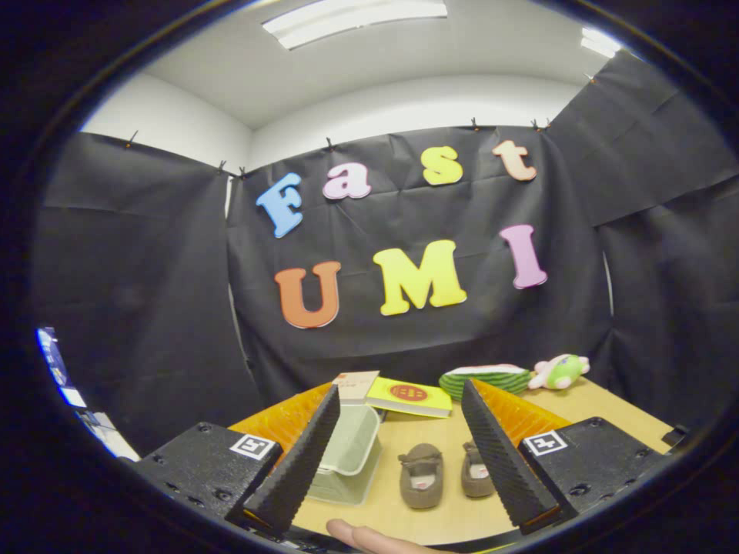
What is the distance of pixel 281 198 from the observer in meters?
1.303

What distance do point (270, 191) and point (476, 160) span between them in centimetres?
115.4

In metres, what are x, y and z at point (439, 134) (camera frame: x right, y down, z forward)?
(0.361, -0.922, 1.157)

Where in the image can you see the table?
(614, 412)

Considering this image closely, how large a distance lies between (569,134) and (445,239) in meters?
1.001

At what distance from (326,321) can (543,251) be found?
1043 millimetres

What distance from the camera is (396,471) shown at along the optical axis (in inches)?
15.78

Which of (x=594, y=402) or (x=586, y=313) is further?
(x=586, y=313)

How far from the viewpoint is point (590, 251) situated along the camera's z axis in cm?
86.0

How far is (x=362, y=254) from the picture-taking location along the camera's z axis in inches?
44.73

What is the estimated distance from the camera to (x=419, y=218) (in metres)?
1.115

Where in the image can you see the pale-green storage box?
(349,454)

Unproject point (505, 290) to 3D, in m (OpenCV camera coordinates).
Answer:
(0.570, 0.062, 0.954)

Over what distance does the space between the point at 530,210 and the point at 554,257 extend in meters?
0.278

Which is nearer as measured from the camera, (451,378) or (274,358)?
(451,378)

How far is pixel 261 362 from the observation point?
1121 mm

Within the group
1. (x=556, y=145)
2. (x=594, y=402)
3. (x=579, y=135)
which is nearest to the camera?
(x=594, y=402)

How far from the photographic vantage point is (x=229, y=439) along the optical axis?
2.59 inches

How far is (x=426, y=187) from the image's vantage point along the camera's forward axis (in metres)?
1.130
